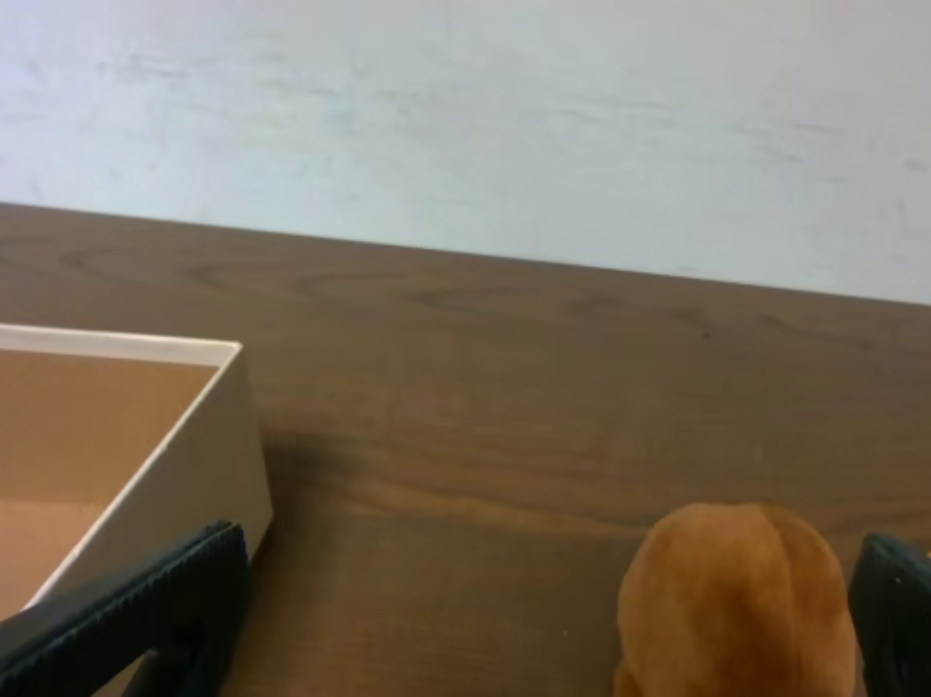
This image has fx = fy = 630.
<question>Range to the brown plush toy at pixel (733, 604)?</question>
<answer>19.8 cm</answer>
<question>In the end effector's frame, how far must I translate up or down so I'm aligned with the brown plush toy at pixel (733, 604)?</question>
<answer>Down by 8.5 cm</answer>
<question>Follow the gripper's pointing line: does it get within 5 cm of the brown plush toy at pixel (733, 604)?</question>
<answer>No</answer>
